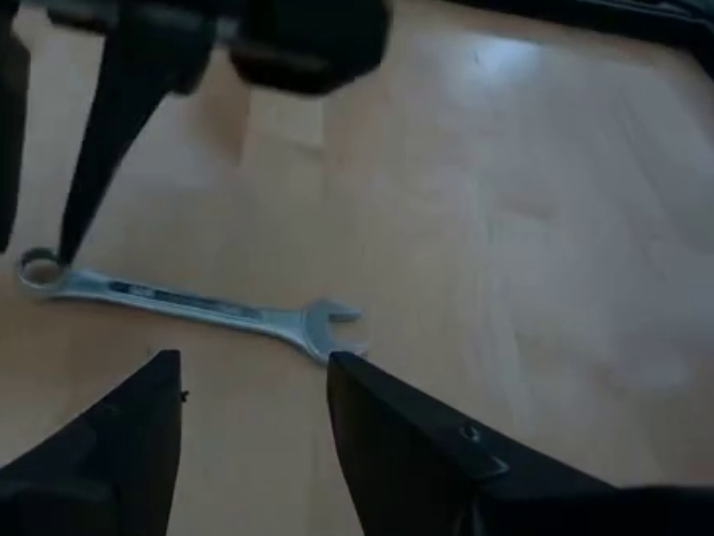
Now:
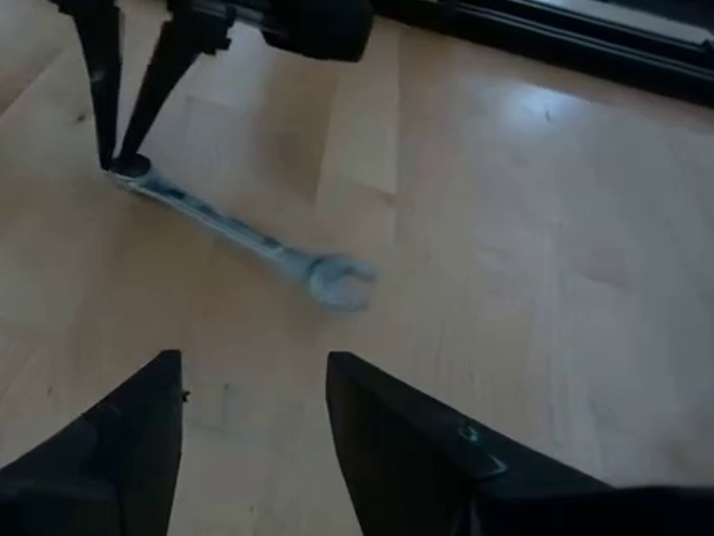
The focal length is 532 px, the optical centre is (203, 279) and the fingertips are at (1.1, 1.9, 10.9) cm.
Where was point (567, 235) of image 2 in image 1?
[494, 175]
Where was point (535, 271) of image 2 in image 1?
[462, 212]
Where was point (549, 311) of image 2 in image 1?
[476, 249]
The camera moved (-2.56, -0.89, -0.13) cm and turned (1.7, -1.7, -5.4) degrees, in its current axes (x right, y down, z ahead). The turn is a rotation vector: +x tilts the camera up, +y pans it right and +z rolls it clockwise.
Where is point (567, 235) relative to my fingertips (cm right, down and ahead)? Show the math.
Match in image 1: (494, 175)
Lens distortion: small
Without the rotation = (494, 175) rotated by (-1.7, 1.7, 5.4) degrees = (521, 219)
Disparity in x = 521 − 567 = -46 px
Pixels from centre = 521 − 203 = 318 px
Depth = (focal length × move right − pixels from centre × move ahead) / disparity = (532 × (-2.56) − 318 × (-0.13)) / (-46) = (-1361.92 − (-41.34)) / (-46) = -1320.58 / (-46) = 28.7 cm
Right of the camera ≈ 19.9 cm
Down from the camera ≈ -2.4 cm
Offset = (right, down, depth) − fingertips = (19.9, -2.4, 28.7) − (1.1, 1.9, 10.9) = (18.8, -4.3, 17.8) cm
Would the fingertips close on that exact spot? no
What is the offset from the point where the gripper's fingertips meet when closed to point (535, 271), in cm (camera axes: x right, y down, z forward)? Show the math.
Match in image 1: (462, 212)
Lens distortion: small
Without the rotation = (462, 212) rotated by (-1.7, 1.7, 5.4) degrees = (486, 253)
Disparity in x = 486 − 535 = -49 px
Pixels from centre = 486 − 203 = 283 px
Depth = (focal length × move right − pixels from centre × move ahead) / disparity = (532 × (-2.56) − 283 × (-0.13)) / (-49) = (-1361.92 − (-36.79)) / (-49) = -1325.13 / (-49) = 27.0 cm
Right of the camera ≈ 17.1 cm
Down from the camera ≈ -0.4 cm
Offset = (right, down, depth) − fingertips = (17.1, -0.4, 27.0) − (1.1, 1.9, 10.9) = (16.0, -2.3, 16.1) cm
Would the fingertips close on that exact spot? no
